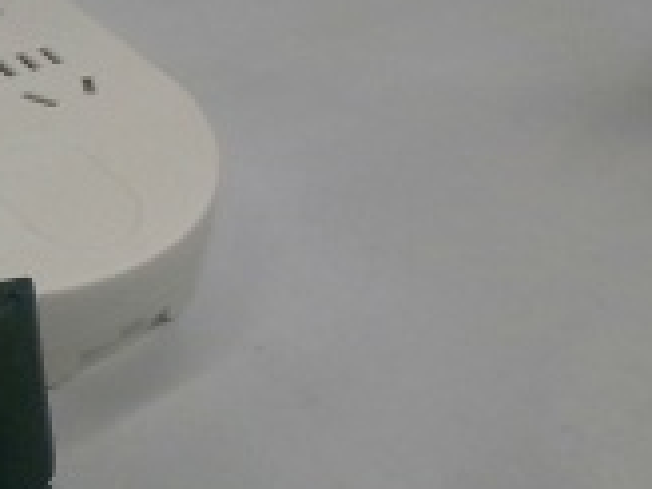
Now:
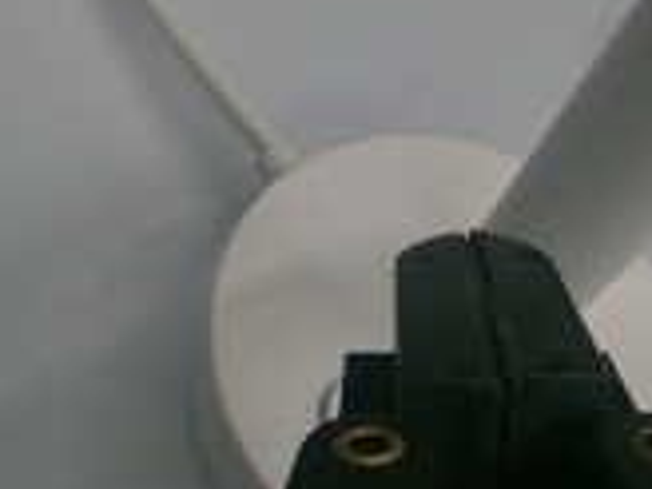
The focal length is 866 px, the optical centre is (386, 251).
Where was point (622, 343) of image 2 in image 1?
out of view
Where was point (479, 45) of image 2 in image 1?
out of view
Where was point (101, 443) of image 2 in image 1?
out of view
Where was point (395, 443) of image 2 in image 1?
on the gripper
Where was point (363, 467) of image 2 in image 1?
on the gripper
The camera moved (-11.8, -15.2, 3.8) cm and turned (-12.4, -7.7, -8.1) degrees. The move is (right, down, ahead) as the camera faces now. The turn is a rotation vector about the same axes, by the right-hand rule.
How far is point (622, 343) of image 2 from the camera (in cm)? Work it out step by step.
In image 1: out of view, so can't triangulate
Depth: about 17.5 cm
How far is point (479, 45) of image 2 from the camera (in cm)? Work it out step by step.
In image 1: out of view, so can't triangulate
Depth: about 25.6 cm
